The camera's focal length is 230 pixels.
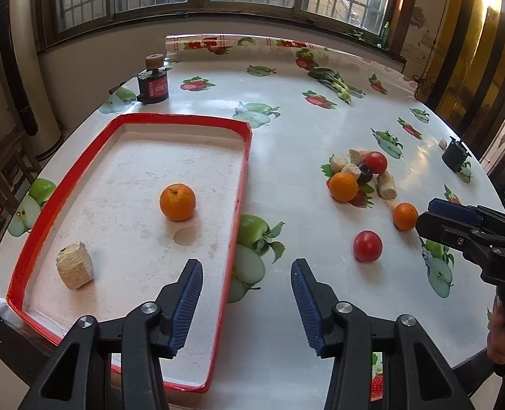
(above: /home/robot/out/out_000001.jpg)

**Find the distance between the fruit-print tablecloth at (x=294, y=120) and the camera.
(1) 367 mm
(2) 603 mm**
1

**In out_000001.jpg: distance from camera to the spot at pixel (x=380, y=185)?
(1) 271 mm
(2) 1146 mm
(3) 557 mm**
1

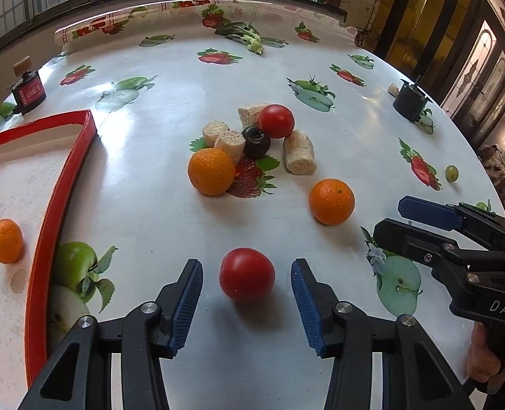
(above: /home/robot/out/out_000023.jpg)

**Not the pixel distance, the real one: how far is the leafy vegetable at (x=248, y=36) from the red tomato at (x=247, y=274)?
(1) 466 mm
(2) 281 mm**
1

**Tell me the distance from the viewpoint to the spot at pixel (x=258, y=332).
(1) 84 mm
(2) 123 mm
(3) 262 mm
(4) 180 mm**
2

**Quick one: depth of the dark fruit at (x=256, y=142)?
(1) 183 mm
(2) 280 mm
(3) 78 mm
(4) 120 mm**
1

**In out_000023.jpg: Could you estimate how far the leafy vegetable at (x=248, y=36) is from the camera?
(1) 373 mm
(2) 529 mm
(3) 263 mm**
1

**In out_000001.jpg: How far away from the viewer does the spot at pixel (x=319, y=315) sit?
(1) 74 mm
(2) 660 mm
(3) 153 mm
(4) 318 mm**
1

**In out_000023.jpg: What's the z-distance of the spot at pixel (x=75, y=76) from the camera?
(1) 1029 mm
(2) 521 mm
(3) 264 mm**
3

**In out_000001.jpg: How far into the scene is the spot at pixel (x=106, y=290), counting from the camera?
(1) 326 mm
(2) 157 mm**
2

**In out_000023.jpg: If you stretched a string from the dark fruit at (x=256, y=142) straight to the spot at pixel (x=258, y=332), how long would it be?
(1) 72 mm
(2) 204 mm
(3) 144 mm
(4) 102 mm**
3

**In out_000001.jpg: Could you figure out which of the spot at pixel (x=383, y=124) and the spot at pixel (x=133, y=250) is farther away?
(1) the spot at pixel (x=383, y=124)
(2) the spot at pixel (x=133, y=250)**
1

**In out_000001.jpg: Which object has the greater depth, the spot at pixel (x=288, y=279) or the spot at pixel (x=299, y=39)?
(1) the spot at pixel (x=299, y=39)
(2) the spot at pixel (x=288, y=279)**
1

